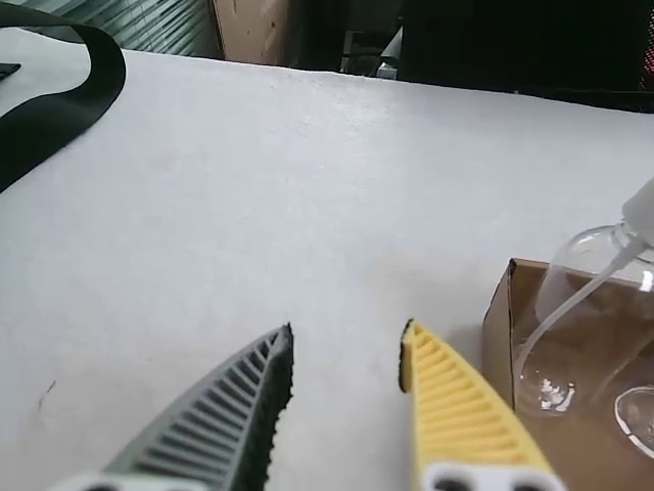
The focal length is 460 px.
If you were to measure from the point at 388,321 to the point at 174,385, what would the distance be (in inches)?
4.87

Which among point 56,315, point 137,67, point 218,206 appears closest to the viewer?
point 56,315

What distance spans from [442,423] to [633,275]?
10.3 centimetres

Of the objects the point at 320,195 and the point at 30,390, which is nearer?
the point at 30,390

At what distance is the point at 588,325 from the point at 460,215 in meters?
0.165

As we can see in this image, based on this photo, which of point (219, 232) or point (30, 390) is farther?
point (219, 232)

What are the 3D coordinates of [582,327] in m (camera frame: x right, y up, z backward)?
(0.101, -0.032, -0.183)

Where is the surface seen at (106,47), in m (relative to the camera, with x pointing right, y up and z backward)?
(-0.206, 0.186, -0.433)

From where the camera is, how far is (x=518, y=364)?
218mm

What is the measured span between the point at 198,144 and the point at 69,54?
22.6cm

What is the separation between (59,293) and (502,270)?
27.7 cm

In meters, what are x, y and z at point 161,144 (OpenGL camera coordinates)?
(-0.138, 0.085, -0.386)

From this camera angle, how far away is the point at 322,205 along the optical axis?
341mm

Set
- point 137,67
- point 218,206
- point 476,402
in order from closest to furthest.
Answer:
point 476,402
point 218,206
point 137,67

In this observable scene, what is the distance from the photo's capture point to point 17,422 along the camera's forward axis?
0.226 meters

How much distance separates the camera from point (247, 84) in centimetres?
45.7

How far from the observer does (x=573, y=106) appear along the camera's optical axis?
0.445m

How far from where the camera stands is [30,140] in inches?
14.19

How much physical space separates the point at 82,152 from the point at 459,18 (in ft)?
1.466

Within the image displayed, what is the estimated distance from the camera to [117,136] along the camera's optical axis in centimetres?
39.2

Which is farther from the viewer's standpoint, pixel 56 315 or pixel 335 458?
pixel 56 315

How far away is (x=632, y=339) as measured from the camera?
0.178m

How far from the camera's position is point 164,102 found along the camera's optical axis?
43.0cm
